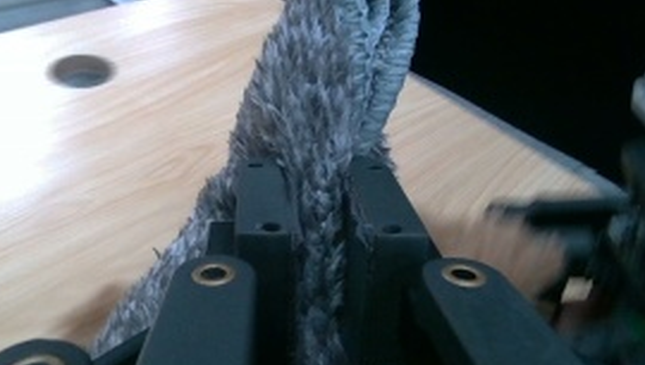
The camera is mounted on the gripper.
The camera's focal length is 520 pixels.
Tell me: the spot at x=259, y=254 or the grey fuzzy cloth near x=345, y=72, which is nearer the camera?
spot at x=259, y=254
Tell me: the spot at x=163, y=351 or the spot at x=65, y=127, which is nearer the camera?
spot at x=163, y=351
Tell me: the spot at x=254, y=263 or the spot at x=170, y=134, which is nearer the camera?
spot at x=254, y=263
